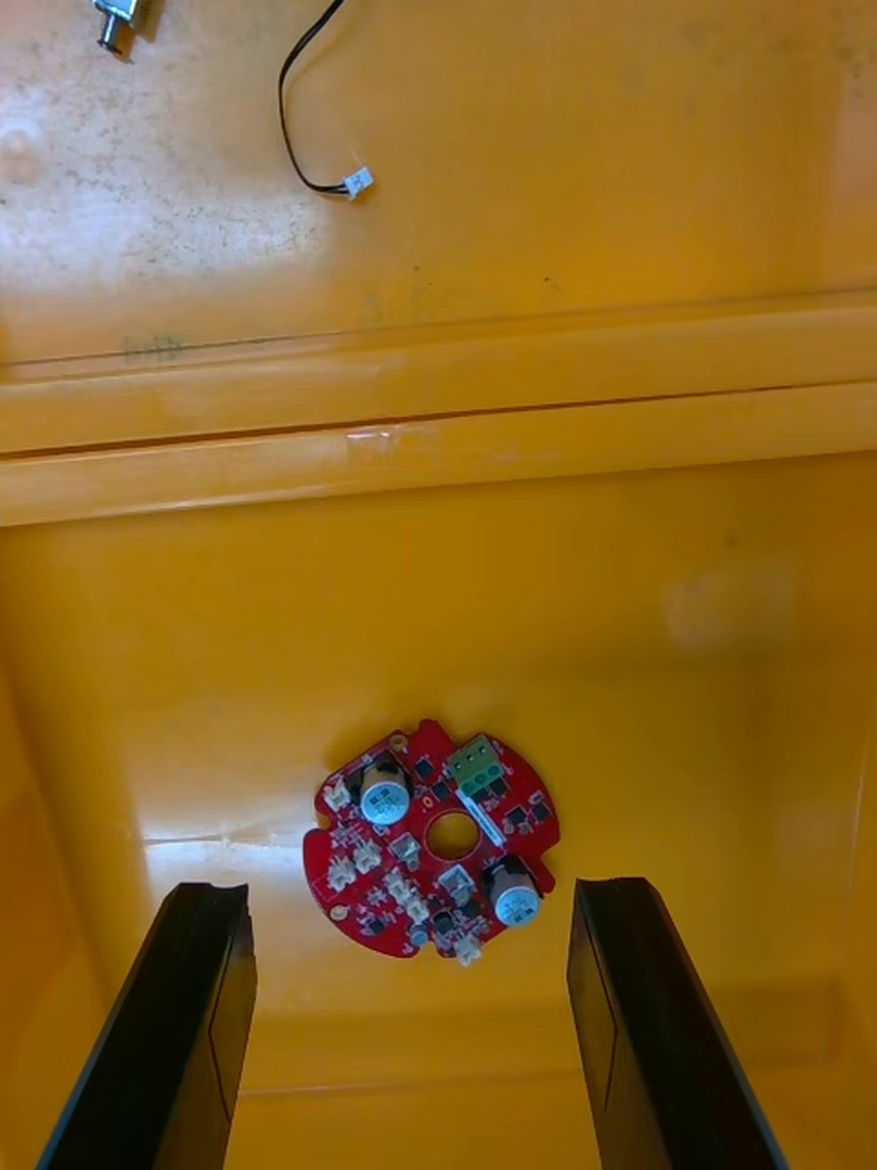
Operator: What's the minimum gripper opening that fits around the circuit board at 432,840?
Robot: I'd put it at 9.1 cm.
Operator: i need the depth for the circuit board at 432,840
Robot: Maybe 25.8 cm.
